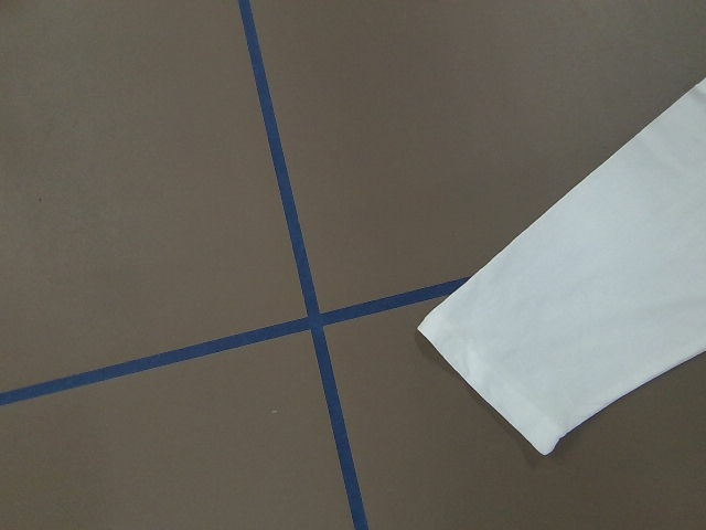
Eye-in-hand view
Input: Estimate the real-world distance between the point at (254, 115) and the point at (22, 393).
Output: 295 millimetres.
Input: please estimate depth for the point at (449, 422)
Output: 381 millimetres.
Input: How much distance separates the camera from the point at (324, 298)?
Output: 405 millimetres.
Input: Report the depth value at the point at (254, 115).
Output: 438 millimetres.
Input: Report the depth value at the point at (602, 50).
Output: 425 millimetres.
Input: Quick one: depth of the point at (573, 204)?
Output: 402 millimetres.
